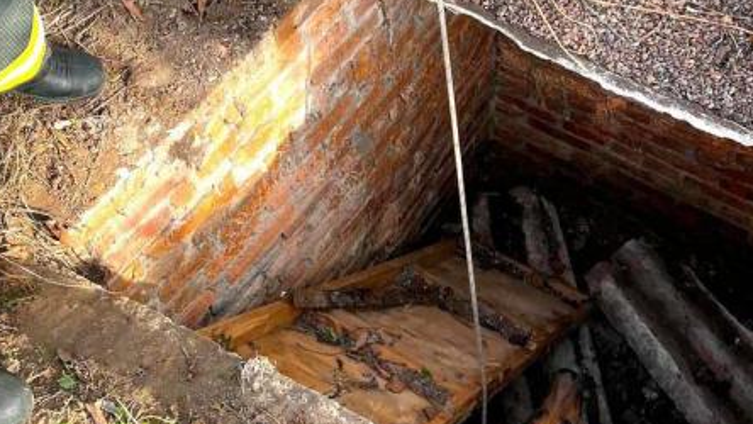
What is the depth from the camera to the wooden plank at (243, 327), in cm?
334.0
